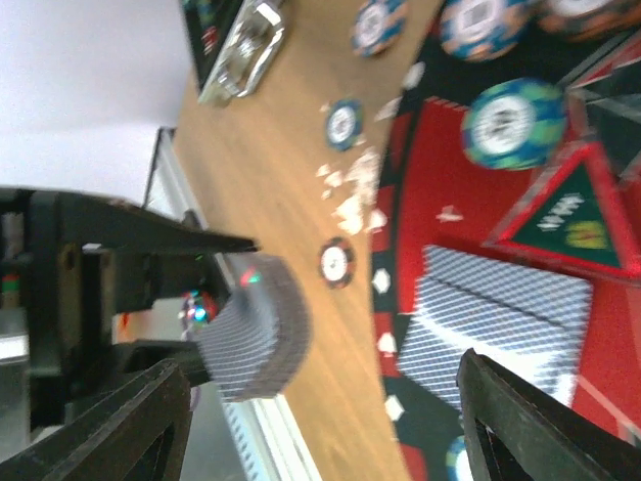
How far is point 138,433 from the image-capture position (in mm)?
72

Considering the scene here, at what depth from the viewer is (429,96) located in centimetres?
24.1

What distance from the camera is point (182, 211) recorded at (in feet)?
2.001

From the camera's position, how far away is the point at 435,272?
0.234 m

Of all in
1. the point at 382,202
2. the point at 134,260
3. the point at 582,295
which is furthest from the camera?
the point at 134,260

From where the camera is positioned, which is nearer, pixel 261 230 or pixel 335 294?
pixel 335 294

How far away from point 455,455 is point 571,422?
186 millimetres

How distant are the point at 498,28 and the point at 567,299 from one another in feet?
0.431

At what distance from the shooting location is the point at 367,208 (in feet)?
0.943

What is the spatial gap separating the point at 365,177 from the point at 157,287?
30.5 centimetres

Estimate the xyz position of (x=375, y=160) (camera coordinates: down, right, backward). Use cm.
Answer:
(-5.6, 3.9, -28.1)

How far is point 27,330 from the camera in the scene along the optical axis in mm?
148

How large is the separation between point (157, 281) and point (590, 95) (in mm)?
443

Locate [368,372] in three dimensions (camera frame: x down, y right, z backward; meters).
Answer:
(0.094, 0.034, -0.286)

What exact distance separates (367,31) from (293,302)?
8.49 inches

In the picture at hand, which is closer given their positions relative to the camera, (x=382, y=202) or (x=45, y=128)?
(x=382, y=202)

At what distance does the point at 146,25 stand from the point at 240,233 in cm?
35.9

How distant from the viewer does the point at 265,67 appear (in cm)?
39.8

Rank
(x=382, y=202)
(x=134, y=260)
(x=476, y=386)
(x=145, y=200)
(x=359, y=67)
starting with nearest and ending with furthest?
(x=476, y=386) < (x=382, y=202) < (x=359, y=67) < (x=134, y=260) < (x=145, y=200)

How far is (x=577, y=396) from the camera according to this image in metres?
0.175

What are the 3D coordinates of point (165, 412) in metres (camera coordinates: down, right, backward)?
(0.036, -0.033, -0.083)

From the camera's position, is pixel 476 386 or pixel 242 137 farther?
pixel 242 137

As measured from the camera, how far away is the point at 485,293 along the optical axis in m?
0.208
